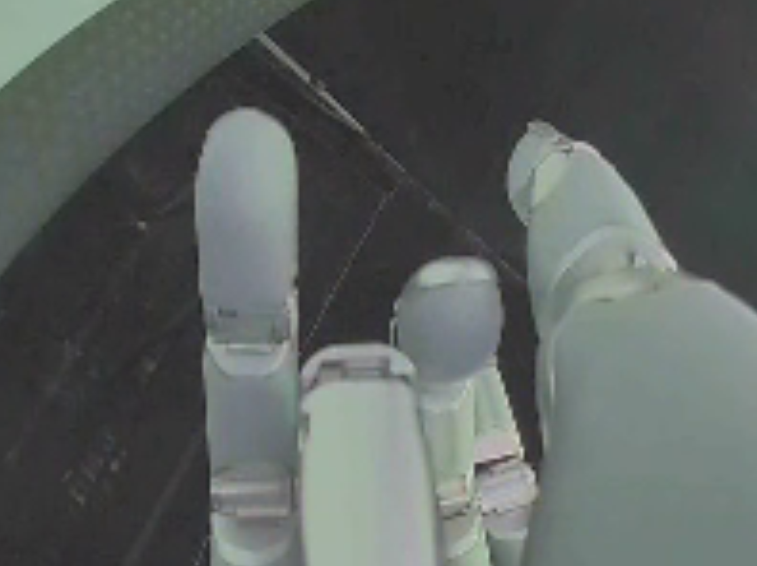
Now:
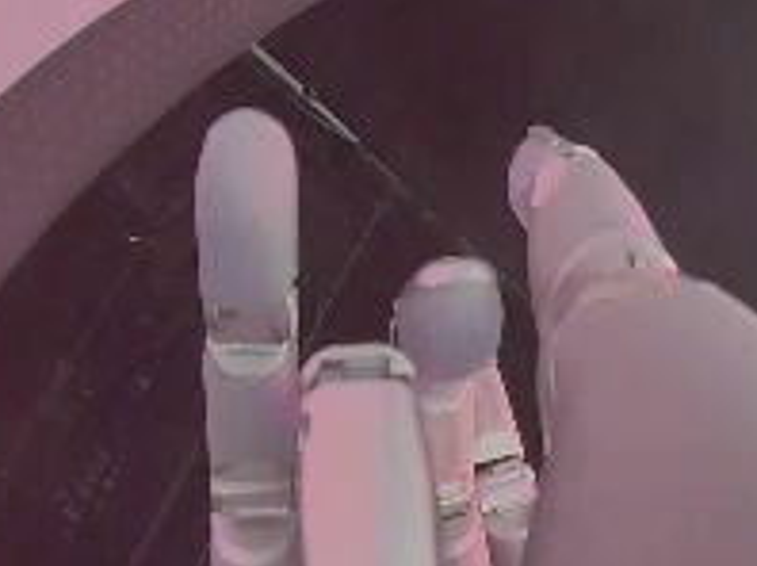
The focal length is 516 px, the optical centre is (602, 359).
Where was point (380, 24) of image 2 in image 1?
[387, 16]
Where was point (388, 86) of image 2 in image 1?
[394, 77]
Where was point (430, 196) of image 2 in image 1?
[435, 187]
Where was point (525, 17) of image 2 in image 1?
[531, 10]
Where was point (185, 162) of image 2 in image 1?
[190, 154]
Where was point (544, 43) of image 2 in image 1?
[550, 36]
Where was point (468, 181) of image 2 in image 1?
[473, 172]
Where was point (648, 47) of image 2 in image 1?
[653, 41]
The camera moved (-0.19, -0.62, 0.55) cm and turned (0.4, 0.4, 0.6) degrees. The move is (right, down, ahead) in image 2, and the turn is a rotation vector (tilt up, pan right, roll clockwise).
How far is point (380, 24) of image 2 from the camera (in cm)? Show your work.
Match in image 1: (387, 16)
Lens distortion: too large to triangulate
Depth by eye ≈ 76.0 cm
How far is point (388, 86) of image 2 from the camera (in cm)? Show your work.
Match in image 1: (394, 77)
Lens distortion: too large to triangulate
Depth by eye ≈ 81.0 cm
